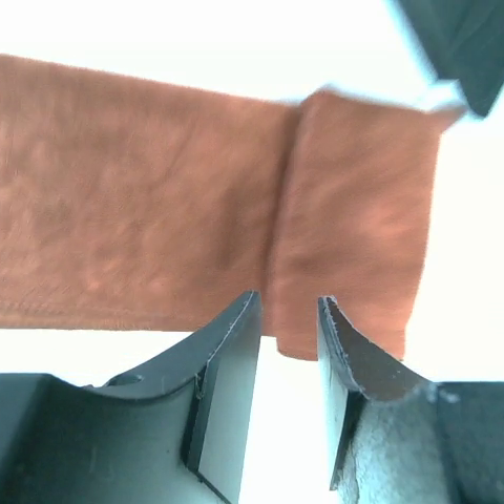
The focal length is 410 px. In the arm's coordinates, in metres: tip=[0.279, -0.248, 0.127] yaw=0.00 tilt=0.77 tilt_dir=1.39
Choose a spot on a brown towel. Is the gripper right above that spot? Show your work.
Brown towel: pixel (127, 196)
Where the gripper would land: (265, 260)
Offset right in the picture ≈ -0.081 m
Offset up in the picture ≈ 0.039 m
Picture right, in the arm's axes = (cos(yaw), sin(yaw)) = (cos(0.00), sin(0.00)) = (1.000, 0.000)
Picture up, in the arm's axes = (-sin(yaw), cos(yaw)) = (0.000, 1.000)
Move = offset right × picture right + offset up × picture up = -0.081 × (1.000, 0.000) + 0.039 × (0.000, 1.000) = (-0.081, 0.039) m
Goal = tip + move = (0.279, -0.248) + (-0.081, 0.039) = (0.198, -0.209) m
Length of the move = √((-0.081)² + 0.039²) = 0.090 m
Lined up (within 0.02 m)? 0.090 ≥ 0.02, so no
